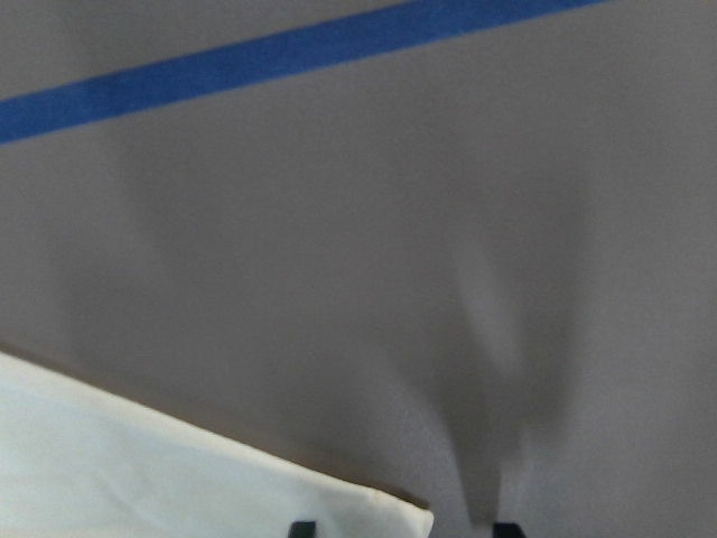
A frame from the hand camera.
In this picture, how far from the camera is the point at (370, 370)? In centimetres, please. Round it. 15
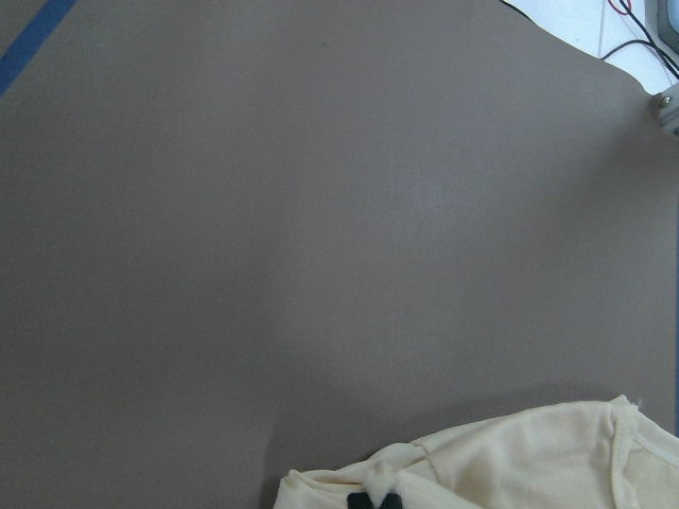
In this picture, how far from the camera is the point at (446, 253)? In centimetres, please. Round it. 27
